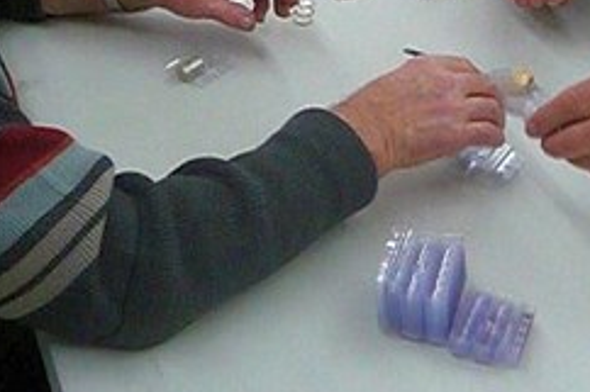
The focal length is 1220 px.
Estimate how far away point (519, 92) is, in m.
1.21
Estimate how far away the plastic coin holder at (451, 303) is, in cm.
91.9
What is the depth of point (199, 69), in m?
1.25
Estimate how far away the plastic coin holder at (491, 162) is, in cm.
110.4
